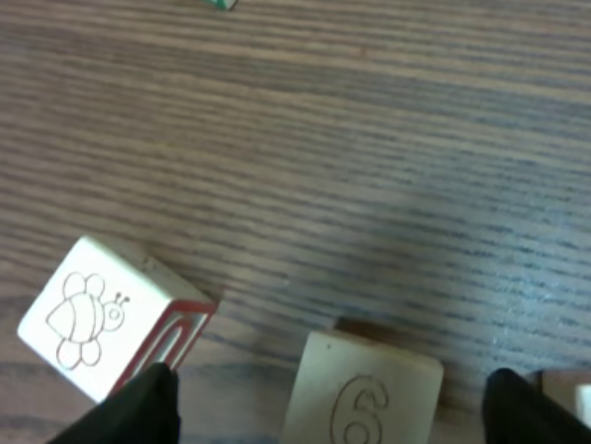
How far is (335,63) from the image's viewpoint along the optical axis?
15.8 centimetres

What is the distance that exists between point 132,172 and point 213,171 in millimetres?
28

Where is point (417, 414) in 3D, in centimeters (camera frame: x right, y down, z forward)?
(2.6, 4.1, 10.2)

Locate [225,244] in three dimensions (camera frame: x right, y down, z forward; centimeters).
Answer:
(-2.1, 0.7, 15.4)

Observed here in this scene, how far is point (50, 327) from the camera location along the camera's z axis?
5.01 inches

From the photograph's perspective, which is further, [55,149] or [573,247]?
[55,149]

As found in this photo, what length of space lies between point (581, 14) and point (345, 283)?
109 millimetres

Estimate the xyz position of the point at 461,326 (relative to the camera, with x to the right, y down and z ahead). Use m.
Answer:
(0.046, 0.029, 0.132)

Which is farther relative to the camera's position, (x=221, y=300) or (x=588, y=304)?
(x=221, y=300)

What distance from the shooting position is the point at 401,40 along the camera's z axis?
15.4 cm

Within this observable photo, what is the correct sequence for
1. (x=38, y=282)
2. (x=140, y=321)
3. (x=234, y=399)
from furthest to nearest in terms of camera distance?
(x=38, y=282) → (x=234, y=399) → (x=140, y=321)

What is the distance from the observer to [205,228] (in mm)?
156

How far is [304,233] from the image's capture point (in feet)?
0.487

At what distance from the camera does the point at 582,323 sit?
125mm

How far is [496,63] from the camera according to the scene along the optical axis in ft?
0.475

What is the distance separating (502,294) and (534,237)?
1.8 centimetres

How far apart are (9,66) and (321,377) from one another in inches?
6.42

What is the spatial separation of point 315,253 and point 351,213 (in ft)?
0.052

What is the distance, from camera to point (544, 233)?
0.432 ft

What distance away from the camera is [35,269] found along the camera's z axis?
0.550 feet

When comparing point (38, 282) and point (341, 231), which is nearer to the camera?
point (341, 231)

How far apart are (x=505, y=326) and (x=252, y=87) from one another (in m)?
0.106

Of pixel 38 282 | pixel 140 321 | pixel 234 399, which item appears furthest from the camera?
pixel 38 282
